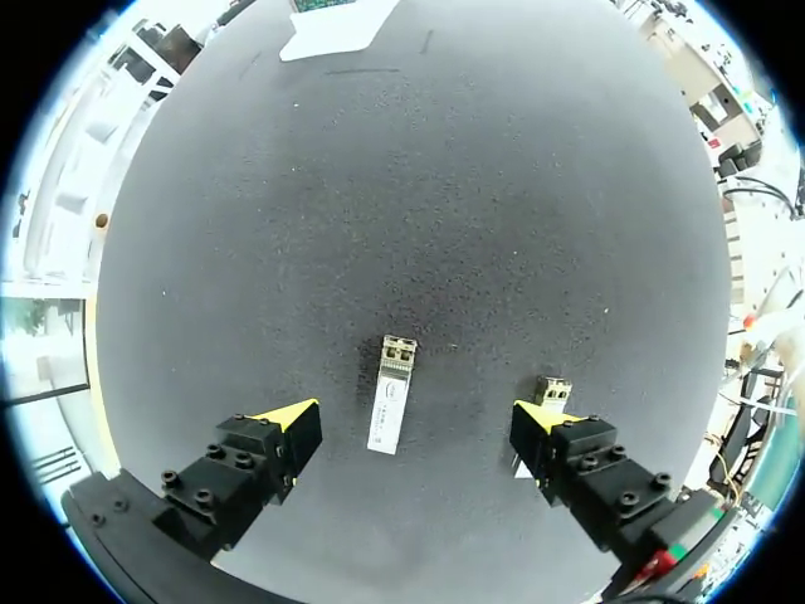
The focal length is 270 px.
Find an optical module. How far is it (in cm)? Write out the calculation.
Position in the image: (391, 409)
Edge pixels: (374, 392), (407, 397)
Size in the image = sqrt((407 - 374)^2 + (397 - 392)^2) = 33 px
Actual size ≈ 1.5 cm
Depth = focal length * actual size / size in the image = 270 * 1.5 / 33 = 12.3 cm
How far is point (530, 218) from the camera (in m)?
0.120
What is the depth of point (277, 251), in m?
0.124
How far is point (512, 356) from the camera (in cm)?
12.0
